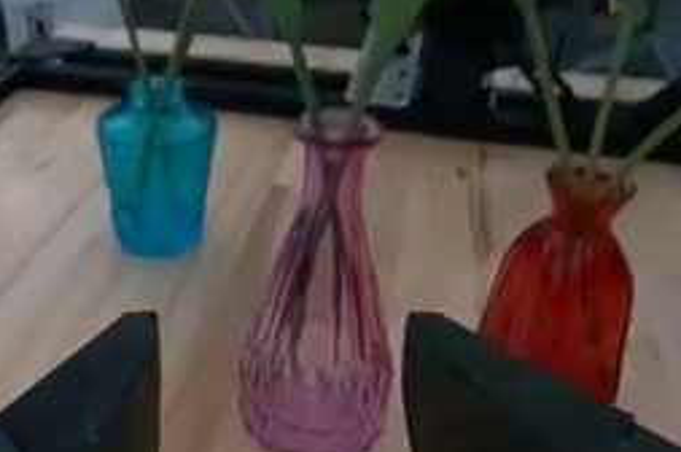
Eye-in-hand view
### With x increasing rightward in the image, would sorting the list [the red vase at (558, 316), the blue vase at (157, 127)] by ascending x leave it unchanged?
No.

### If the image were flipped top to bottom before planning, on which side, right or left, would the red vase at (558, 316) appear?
Right.

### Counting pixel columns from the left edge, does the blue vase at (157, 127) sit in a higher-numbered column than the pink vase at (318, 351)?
No.

